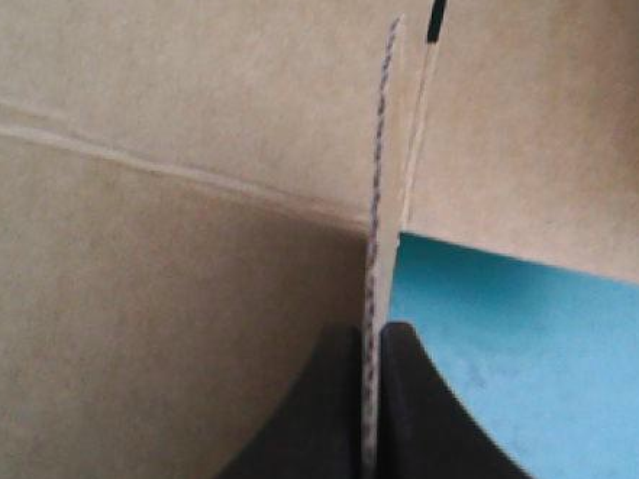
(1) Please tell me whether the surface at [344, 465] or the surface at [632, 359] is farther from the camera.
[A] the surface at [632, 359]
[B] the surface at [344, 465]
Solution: [A]
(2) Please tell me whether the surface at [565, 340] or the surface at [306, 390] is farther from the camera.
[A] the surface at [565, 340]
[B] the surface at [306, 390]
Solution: [A]
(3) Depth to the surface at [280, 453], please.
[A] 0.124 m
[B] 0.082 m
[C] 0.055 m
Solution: [B]
